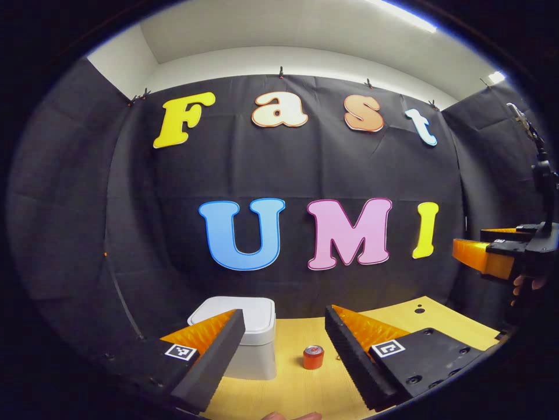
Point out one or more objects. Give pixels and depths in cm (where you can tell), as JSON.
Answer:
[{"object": "small red pop can", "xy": [312, 357]}, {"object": "white desktop bin", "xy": [254, 341], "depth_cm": 30.0}, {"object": "wooden table", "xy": [290, 388]}]

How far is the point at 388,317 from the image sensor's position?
0.640m

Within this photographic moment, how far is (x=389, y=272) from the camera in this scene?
0.683 m

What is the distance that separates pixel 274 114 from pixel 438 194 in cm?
88.8

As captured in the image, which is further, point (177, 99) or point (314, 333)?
point (177, 99)

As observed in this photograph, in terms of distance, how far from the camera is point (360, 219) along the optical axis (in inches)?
26.70

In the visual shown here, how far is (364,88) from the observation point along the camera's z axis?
703mm

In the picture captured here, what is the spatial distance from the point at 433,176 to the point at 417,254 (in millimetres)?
441

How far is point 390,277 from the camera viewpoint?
2.247ft

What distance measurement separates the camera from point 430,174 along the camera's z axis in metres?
0.671

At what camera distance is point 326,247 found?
685 millimetres

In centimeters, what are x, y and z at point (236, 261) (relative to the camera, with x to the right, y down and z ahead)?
(-17.1, 22.5, 69.1)

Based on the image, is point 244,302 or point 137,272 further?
point 137,272

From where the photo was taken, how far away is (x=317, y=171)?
0.694m

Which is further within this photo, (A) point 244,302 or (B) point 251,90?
(B) point 251,90

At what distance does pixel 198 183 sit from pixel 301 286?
63.7cm

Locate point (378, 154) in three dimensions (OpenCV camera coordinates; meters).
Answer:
(0.423, -0.276, 0.692)

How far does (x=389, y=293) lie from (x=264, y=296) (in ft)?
1.956
